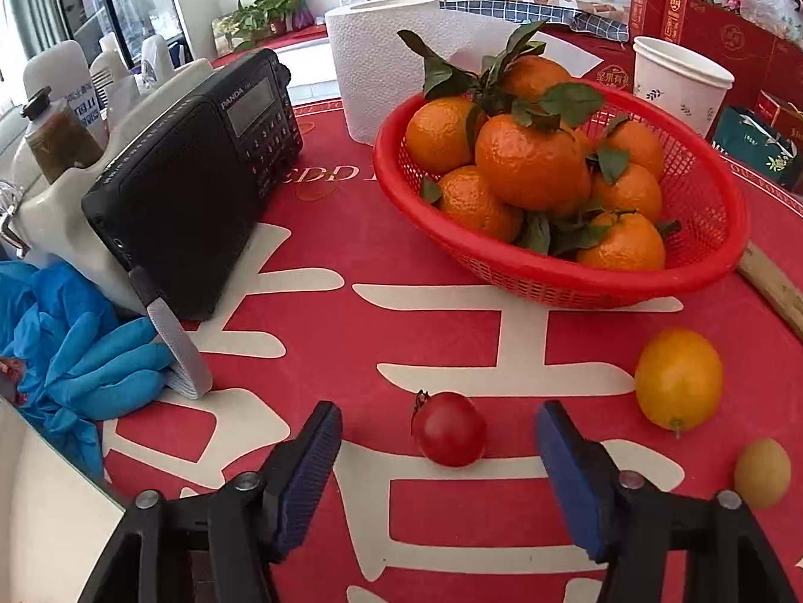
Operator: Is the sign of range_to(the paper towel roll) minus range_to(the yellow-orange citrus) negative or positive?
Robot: positive
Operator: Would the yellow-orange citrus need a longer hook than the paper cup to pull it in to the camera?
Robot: no
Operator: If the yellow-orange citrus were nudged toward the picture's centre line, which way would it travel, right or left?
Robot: left
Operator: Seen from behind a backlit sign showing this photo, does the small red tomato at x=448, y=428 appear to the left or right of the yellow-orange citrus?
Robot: right
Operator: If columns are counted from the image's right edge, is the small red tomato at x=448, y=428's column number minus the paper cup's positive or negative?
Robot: positive
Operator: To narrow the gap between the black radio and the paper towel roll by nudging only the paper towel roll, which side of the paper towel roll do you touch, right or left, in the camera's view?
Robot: right
